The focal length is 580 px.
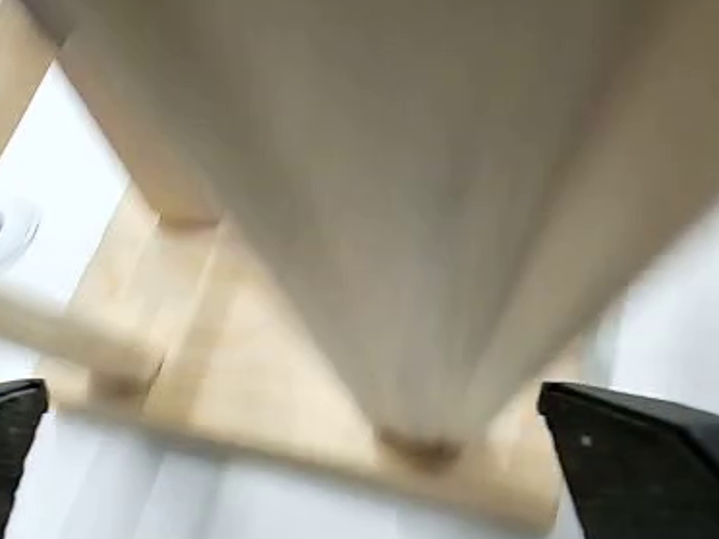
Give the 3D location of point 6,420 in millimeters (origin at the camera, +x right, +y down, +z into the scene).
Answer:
(-52, 22, 79)

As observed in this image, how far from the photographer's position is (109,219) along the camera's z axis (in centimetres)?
34.3

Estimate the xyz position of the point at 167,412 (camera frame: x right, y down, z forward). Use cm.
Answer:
(-8.6, 6.3, 24.7)

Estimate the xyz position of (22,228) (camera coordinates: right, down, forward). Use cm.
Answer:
(-21.1, -2.6, 35.2)

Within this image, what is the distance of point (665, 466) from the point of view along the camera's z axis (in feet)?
0.23

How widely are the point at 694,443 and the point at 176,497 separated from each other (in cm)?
21.8

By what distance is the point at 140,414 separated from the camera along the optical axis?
251 millimetres

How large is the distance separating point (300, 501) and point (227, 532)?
3.3cm

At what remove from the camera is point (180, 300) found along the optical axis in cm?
28.0

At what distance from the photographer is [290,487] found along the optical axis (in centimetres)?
23.0

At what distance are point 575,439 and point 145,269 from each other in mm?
251

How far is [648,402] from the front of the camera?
8.3 centimetres

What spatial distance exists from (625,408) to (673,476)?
1.2 centimetres

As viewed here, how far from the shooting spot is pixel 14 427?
0.08 metres

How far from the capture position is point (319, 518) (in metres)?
0.22

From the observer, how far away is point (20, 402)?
8.2cm

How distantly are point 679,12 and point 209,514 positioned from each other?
22.5 cm

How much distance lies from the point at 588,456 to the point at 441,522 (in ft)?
0.47
